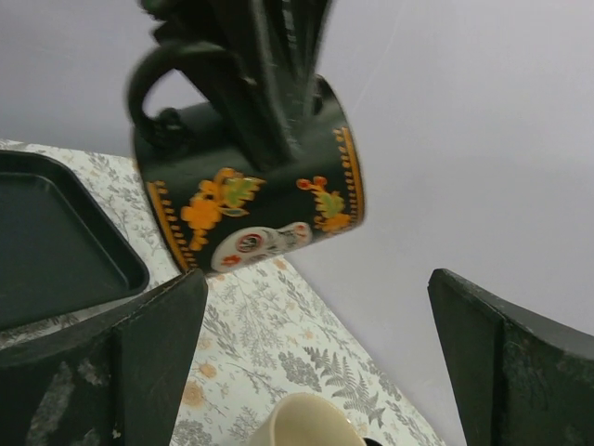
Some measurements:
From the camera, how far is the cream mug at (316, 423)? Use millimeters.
Approximately 317 millimeters.
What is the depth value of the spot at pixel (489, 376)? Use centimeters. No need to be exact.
Looks like 9 centimeters.
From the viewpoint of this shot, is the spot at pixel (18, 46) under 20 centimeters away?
no
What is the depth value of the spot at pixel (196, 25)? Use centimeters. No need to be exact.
The depth is 17 centimeters.
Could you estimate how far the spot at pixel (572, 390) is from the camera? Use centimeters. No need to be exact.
I'd say 6 centimeters.
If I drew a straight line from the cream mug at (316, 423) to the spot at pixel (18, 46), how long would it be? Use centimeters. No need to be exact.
Looks like 59 centimeters.
